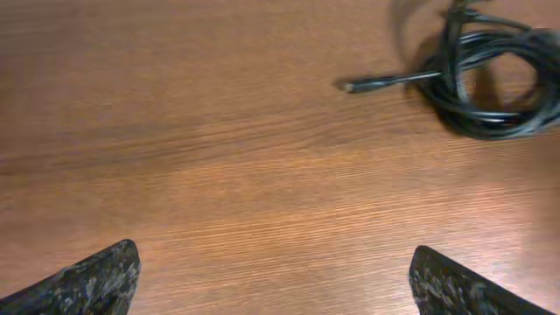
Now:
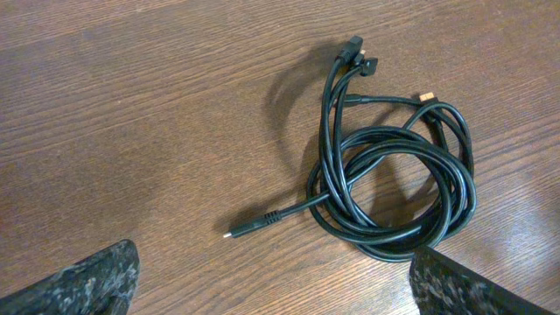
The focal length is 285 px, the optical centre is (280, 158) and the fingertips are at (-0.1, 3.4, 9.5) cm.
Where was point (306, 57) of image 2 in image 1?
out of view
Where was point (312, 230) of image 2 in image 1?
[414, 107]
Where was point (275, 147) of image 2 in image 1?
[393, 39]
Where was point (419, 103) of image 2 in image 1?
[531, 29]
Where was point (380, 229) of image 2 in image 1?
[481, 108]
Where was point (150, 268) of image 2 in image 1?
[277, 98]
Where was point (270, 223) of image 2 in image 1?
[387, 84]
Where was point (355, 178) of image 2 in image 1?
[466, 67]
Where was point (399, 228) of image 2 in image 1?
[498, 111]
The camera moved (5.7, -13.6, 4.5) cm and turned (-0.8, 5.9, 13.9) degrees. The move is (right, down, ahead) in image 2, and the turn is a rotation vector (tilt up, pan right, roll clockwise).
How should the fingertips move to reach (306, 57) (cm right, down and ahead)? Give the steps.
Match in image 1: out of view, so can't triangulate
Estimated depth ≈ 27.4 cm
Right of the camera = (x - centre x) · depth / focal length = (306 - 280) · 27.4 / 285 = 2.5 cm
Down from the camera = (y - centre y) · depth / focal length = (57 - 158) · 27.4 / 285 = -9.7 cm
Offset = (right, down, depth) - fingertips = (2.5, -9.7, 27.4) - (-0.1, 3.4, 9.5) = (2.6, -13.1, 17.9) cm
Between the fingers? no
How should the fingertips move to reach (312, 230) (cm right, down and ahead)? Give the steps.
Match in image 1: (414, 107)
Lens distortion: small
With the camera's turn undone = (414, 107) rotated by (0.8, -5.9, -13.9) degrees = (365, 79)
Disparity in y = 79 - 230 = -151 px
Pixels from centre = 79 - 158 = -79 px
Depth = (focal length · move down - pixels from centre · move ahead) / disparity = (285 · (-13.6) - (-79) · 4.5) / (-151) = (-3876 - (-355.5)) / (-151) = -3520.5 / (-151) = 23.3 cm
Right of the camera = (x - centre x) · depth / focal length = (312 - 280) · 23.3 / 285 = 2.6 cm
Down from the camera = (y - centre y) · depth / focal length = (230 - 158) · 23.3 / 285 = 5.9 cm
Offset = (right, down, depth) - fingertips = (2.6, 5.9, 23.3) - (-0.1, 3.4, 9.5) = (2.7, 2.5, 13.8) cm
Between the fingers? no
